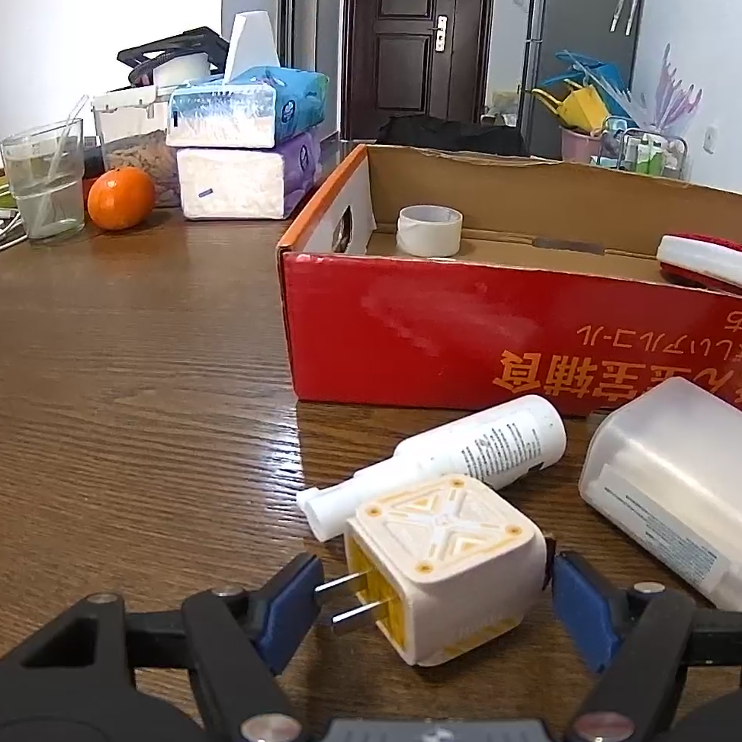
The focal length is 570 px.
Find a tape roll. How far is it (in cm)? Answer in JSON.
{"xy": [430, 229], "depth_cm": 37.3}
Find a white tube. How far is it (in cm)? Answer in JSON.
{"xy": [482, 444], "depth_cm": 19.2}
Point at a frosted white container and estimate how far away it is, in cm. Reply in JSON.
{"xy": [701, 495], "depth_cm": 16.3}
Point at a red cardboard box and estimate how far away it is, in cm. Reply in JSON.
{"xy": [518, 329], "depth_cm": 22.0}
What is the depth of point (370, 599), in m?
0.150
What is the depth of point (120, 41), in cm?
201.1
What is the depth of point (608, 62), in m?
2.431
